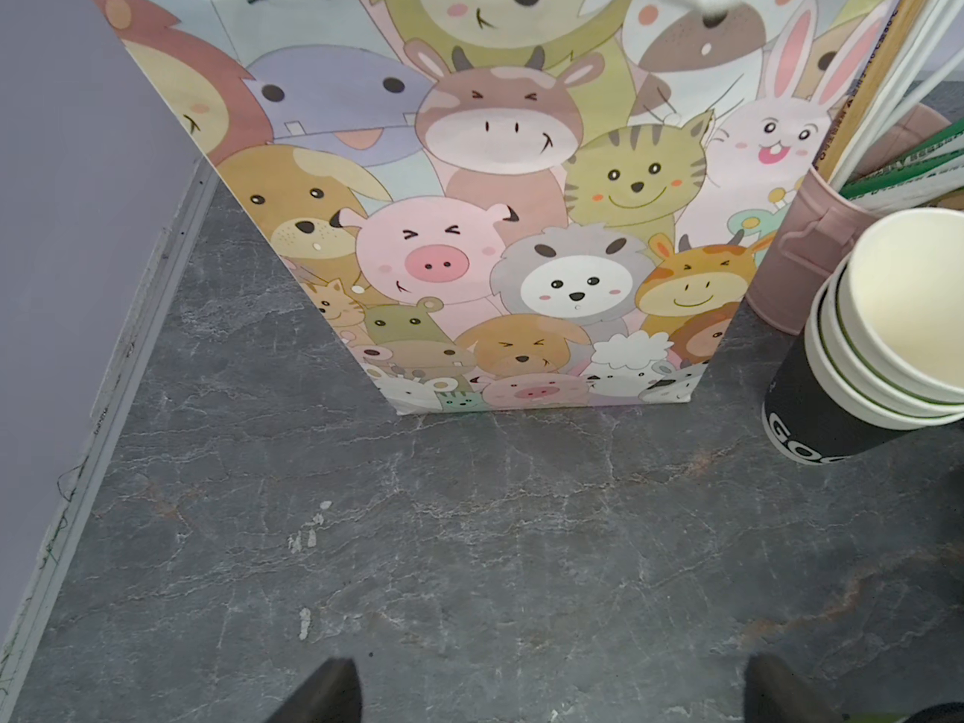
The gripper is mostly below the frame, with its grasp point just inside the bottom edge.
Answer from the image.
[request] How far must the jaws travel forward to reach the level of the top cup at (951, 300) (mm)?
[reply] 172 mm.
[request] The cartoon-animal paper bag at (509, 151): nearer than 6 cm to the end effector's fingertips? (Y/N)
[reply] N.
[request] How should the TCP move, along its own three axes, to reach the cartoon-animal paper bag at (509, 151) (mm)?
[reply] Left by 8 mm; up by 83 mm; forward by 130 mm.
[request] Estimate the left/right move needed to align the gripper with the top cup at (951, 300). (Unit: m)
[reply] Right by 0.200 m.
